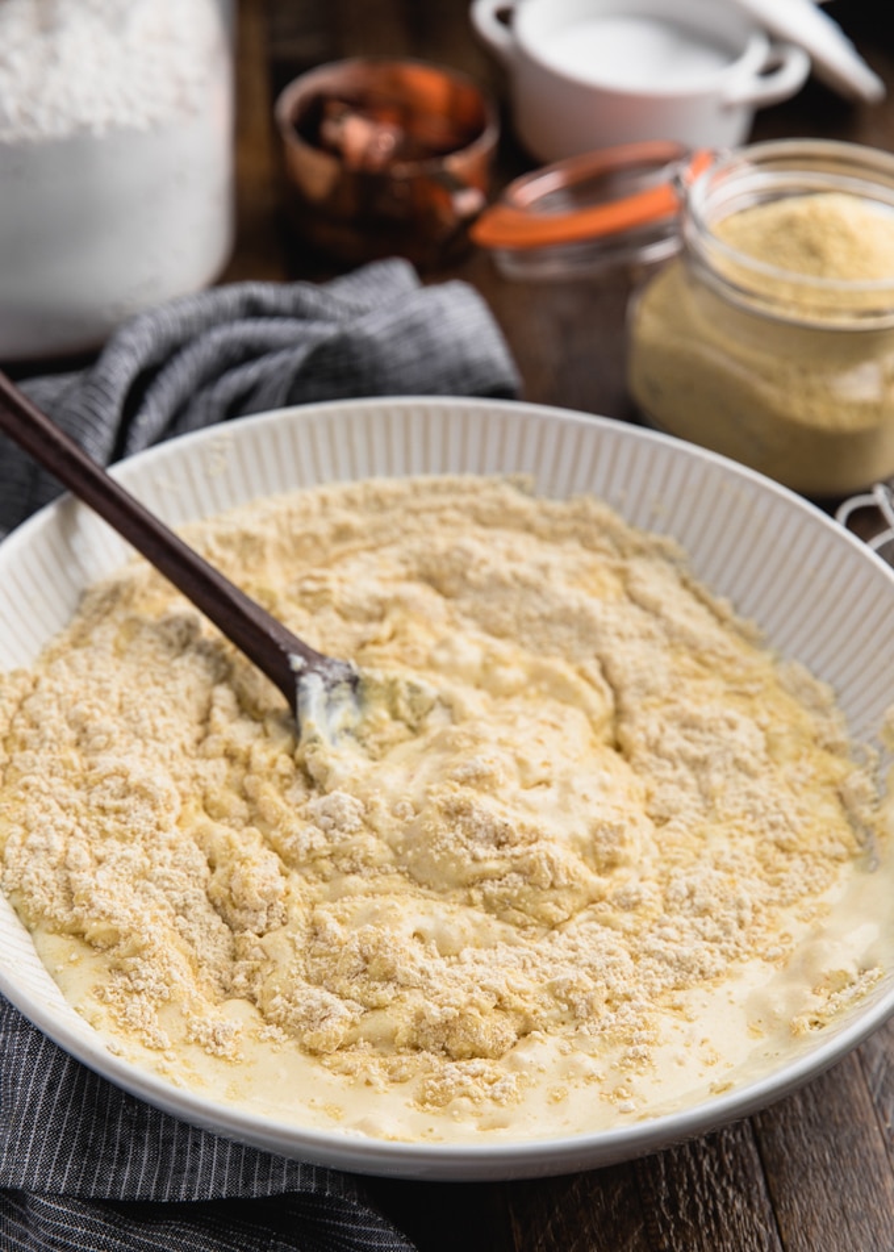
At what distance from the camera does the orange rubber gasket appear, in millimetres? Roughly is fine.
785
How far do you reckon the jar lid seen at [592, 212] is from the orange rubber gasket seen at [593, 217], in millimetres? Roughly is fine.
3
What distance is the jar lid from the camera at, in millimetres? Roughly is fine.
787
